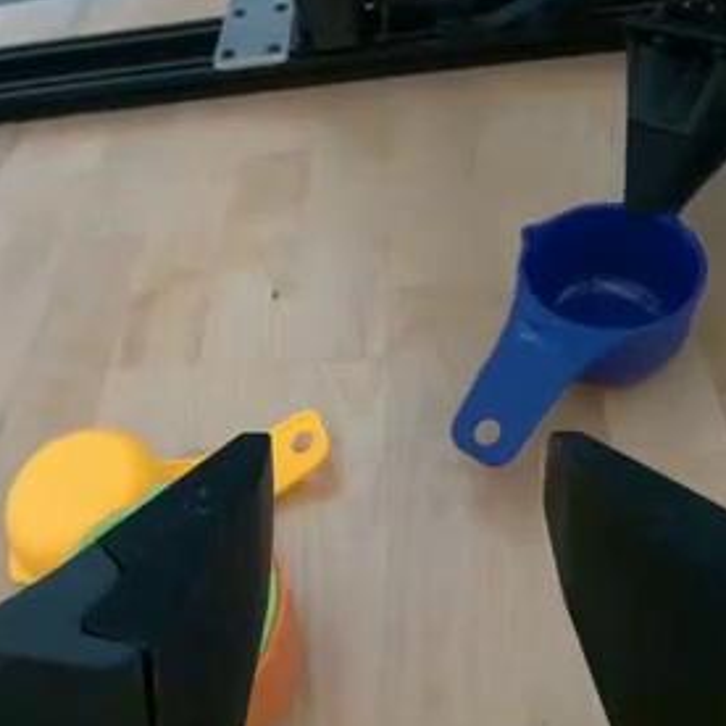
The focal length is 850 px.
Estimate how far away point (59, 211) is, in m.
0.515
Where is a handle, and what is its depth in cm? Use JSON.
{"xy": [503, 401], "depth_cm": 33.2}
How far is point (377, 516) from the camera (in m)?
0.346
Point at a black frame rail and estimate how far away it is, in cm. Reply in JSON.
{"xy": [22, 59], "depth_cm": 61.1}
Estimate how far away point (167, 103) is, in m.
0.574
